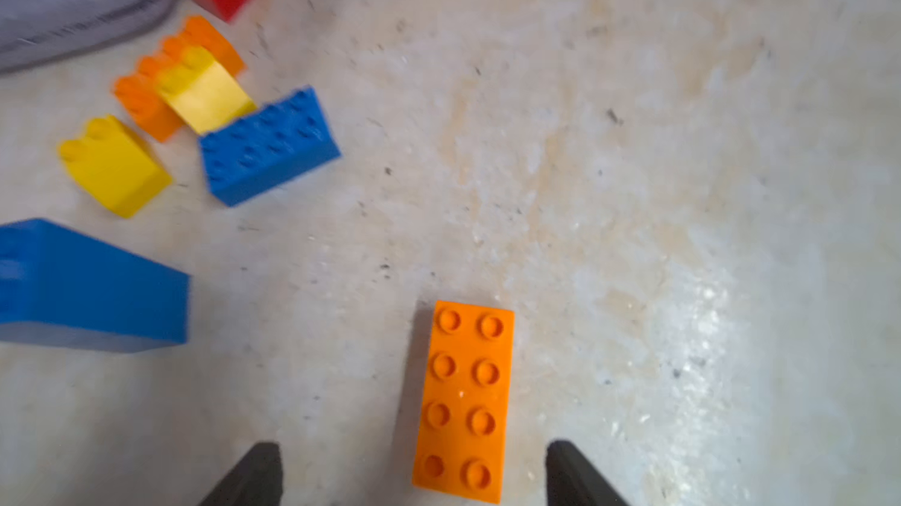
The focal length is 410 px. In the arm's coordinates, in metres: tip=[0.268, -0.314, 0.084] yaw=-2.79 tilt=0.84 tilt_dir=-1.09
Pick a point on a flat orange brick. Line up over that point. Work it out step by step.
Flat orange brick: pixel (464, 402)
Going straight down, the gripper lands at: (431, 439)
Offset right in the image ~ 0.012 m
Offset up in the image ~ 0.012 m
Image right, in the arm's axes = (cos(yaw), sin(yaw)) = (cos(-2.79), sin(-2.79)) = (-0.939, -0.344)
Image up, in the arm's axes = (-sin(yaw), cos(yaw)) = (0.344, -0.939)
Move = offset right * image right + offset up * image up = 0.012 * (-0.939, -0.344) + 0.012 * (0.344, -0.939) = (-0.007, -0.015) m
New position = tip + move = (0.268, -0.314) + (-0.007, -0.015) = (0.261, -0.329) m
Length of the move = sqrt((-0.007)**2 + (-0.015)**2) = 0.017 m
Already lined up (within 0.02 m)? 0.017 < 0.02, so yes
